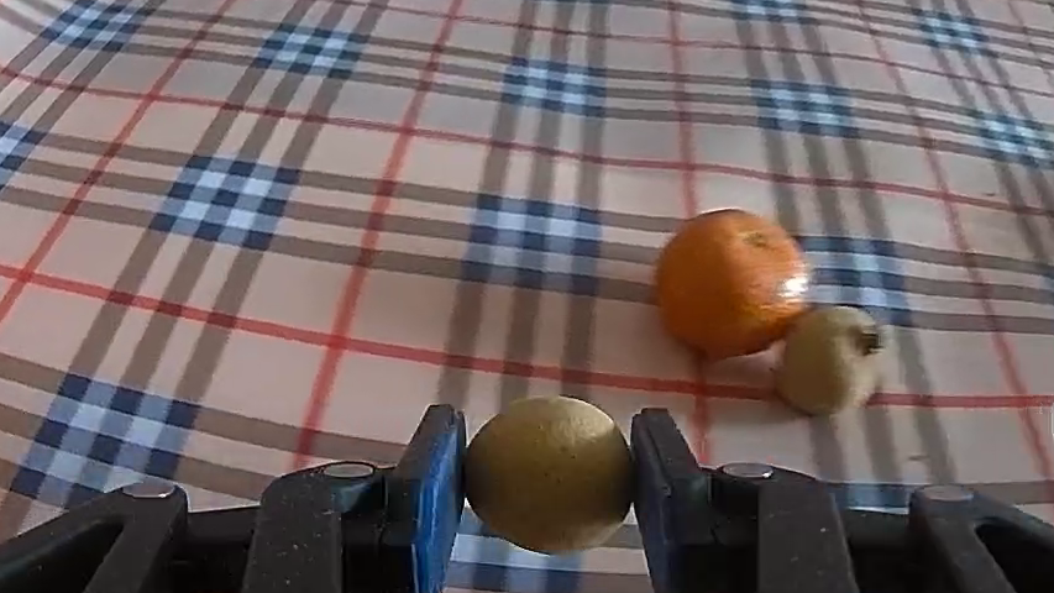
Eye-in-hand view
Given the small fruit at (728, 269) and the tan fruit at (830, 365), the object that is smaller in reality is the tan fruit.
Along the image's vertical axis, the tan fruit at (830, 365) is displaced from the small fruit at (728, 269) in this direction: down.
